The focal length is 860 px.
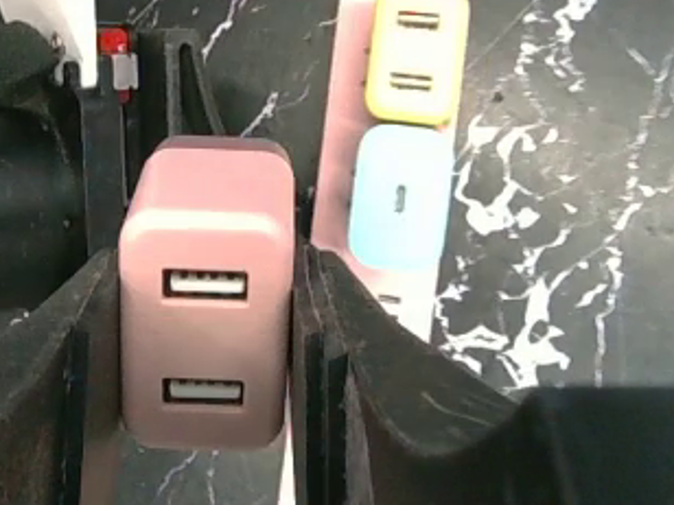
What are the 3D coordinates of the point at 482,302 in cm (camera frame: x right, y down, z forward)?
(5.3, 1.8, 32.4)

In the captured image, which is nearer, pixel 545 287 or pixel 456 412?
pixel 456 412

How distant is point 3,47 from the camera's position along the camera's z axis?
0.20 metres

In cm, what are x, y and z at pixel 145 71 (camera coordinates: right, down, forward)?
(-5.1, -4.9, 22.5)

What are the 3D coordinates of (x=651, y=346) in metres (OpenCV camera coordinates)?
(0.111, 0.033, 0.321)

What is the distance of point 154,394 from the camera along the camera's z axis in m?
0.13

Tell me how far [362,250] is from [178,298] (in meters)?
0.13

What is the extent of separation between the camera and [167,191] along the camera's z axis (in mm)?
126

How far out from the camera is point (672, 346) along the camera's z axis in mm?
320

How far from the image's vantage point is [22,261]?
0.21 meters

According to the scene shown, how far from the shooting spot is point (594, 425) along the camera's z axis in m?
0.04

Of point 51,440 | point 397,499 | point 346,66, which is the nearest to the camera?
point 397,499

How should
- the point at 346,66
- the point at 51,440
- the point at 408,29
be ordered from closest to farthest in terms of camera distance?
1. the point at 51,440
2. the point at 408,29
3. the point at 346,66

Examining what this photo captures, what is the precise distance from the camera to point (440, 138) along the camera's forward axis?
0.819ft

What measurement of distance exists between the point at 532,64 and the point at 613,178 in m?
0.05

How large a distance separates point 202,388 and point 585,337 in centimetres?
22.0

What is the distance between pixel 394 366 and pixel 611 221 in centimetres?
24.3

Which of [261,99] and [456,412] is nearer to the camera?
[456,412]

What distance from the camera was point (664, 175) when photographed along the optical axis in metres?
0.31

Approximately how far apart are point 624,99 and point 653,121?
0.01 m

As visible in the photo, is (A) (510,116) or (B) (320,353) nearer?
(B) (320,353)

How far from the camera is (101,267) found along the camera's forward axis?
0.13 m

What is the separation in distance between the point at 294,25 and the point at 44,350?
9.64 inches
